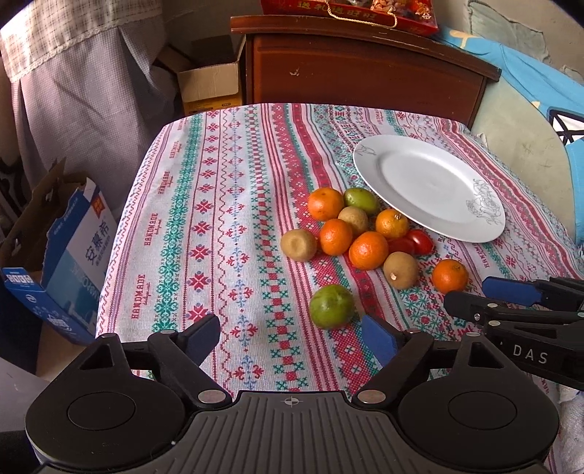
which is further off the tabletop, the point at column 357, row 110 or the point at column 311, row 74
The point at column 311, row 74
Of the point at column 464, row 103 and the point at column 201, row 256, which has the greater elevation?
The point at column 464, row 103
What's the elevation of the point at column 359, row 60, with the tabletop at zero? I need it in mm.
99 millimeters
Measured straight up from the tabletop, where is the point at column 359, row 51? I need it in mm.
116 millimeters
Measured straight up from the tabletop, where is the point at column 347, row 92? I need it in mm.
39 millimeters
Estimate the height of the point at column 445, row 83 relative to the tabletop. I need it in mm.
92 millimeters
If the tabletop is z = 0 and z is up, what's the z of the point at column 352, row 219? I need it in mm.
18 millimeters
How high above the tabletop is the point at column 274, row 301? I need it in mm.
0 millimeters
